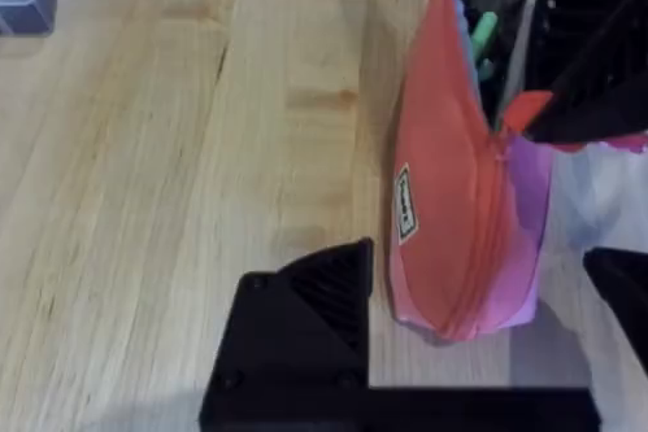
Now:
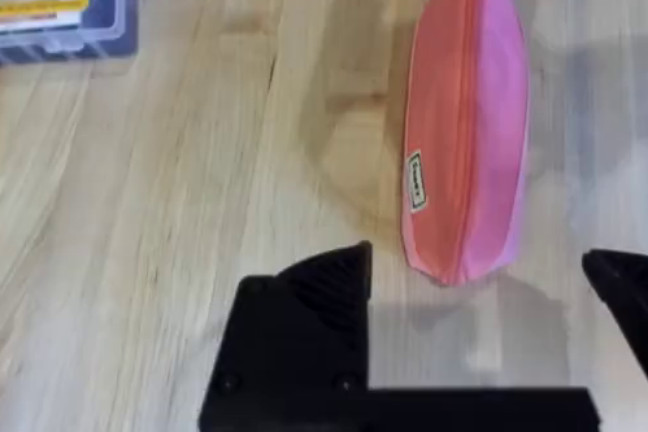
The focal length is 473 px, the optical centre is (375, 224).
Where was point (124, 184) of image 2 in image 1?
[16, 187]
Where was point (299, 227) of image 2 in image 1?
[253, 242]
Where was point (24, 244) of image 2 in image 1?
out of view
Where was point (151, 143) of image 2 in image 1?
[59, 137]
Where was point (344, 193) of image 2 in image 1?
[310, 202]
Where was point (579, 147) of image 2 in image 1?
[574, 155]
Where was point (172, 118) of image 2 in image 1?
[90, 109]
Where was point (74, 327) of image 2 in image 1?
out of view
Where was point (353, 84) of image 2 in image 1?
[320, 81]
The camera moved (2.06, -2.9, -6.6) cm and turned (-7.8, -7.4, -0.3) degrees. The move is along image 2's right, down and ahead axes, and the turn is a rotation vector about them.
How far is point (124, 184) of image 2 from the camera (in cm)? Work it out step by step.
Same point in image 1: (16, 187)
Lens distortion: small
Corrected for the turn = (16, 187) rotated by (7.8, 7.4, 0.3) degrees = (99, 125)
Parallax in y = 125 − 184 = -59 px
Pixels from centre = 125 − 224 = -99 px
Depth = (focal length × move down − pixels from centre × move ahead) ÷ parallax = (473 × (-2.9) − (-99) × (-6.6)) ÷ (-59) = (-1371.7 − 653.4) ÷ (-59) = -2025.1 ÷ (-59) = 34.3 cm
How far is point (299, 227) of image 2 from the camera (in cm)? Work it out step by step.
Same point in image 1: (253, 242)
Lens distortion: small
Corrected for the turn = (253, 242) rotated by (7.8, 7.4, 0.3) degrees = (316, 177)
Parallax in y = 177 − 227 = -50 px
Pixels from centre = 177 − 224 = -47 px
Depth = (focal length × move down − pixels from centre × move ahead) ÷ parallax = (473 × (-2.9) − (-47) × (-6.6)) ÷ (-50) = (-1371.7 − 310.2) ÷ (-50) = -1681.9 ÷ (-50) = 33.6 cm
